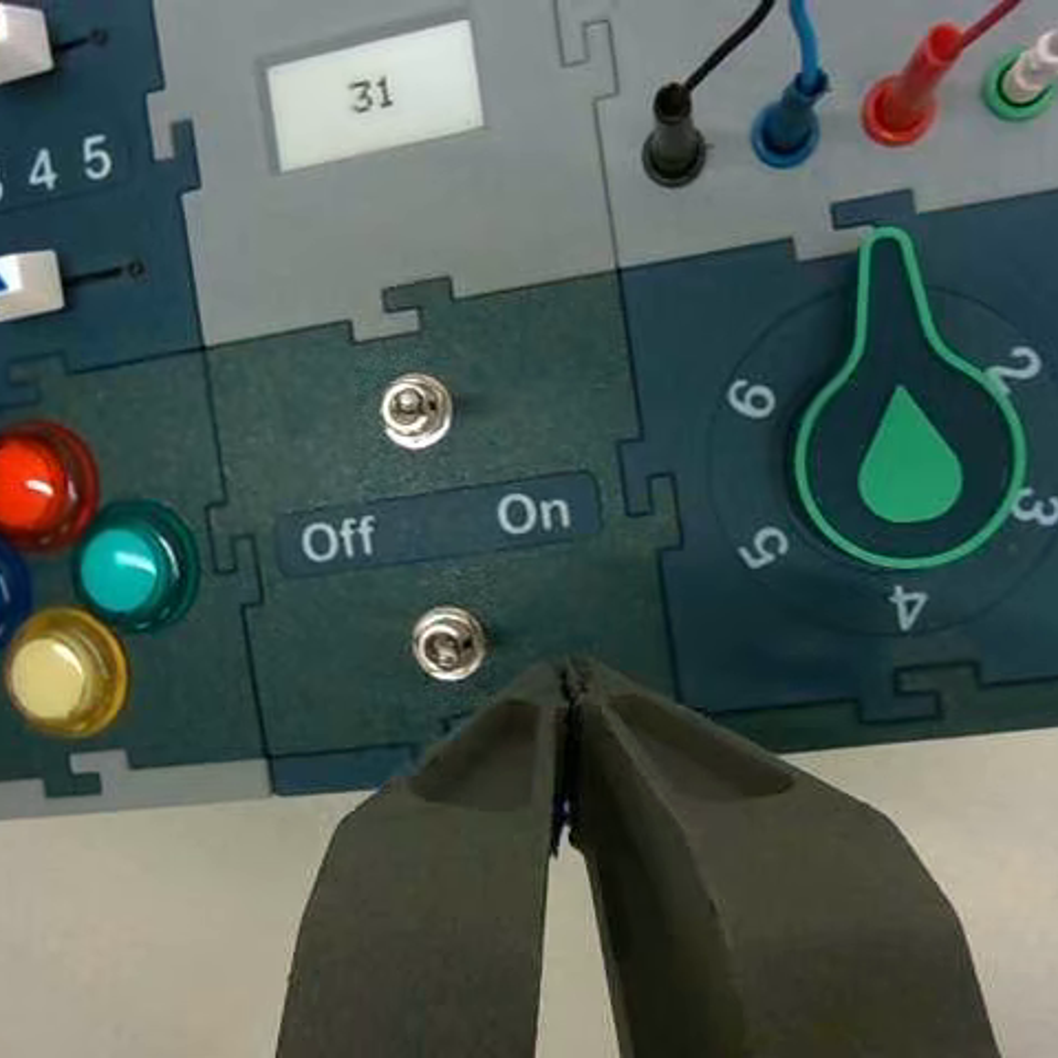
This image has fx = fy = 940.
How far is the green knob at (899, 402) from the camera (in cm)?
16.7
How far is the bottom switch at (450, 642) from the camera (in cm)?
21.3
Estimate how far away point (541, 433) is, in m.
0.210
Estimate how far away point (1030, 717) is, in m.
0.194
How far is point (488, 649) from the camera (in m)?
0.214
